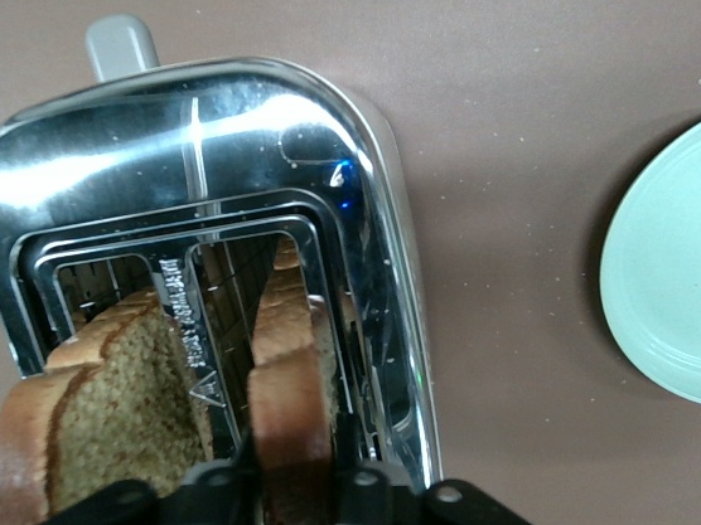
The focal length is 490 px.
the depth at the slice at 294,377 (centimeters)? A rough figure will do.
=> About 13 cm.
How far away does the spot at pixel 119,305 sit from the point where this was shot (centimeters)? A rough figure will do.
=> About 19 cm.
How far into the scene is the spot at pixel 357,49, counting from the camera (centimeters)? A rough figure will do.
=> About 31 cm.
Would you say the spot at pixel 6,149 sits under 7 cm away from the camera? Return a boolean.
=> False
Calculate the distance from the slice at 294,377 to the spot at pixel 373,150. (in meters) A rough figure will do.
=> About 0.07 m.
